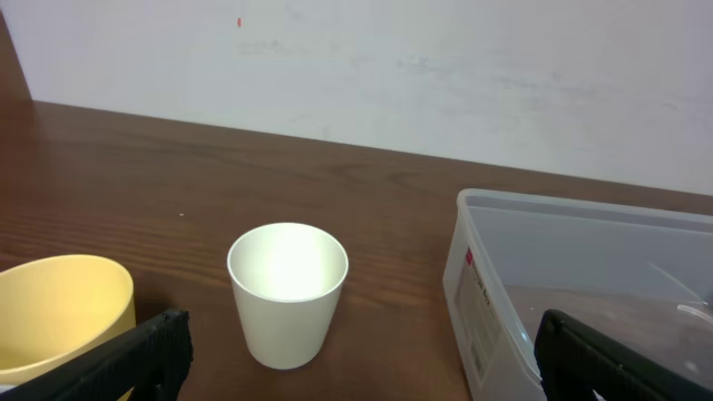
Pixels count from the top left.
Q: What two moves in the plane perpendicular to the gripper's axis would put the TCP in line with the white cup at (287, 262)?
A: Left by 0.053 m; down by 0.090 m
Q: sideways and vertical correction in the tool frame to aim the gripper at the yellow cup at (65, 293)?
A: Left by 0.178 m; down by 0.074 m
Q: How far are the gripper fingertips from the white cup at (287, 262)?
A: 0.187 m
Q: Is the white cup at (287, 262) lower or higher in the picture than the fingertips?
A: Higher
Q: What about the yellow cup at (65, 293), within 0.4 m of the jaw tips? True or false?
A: True
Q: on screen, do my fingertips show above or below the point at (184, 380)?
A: Above
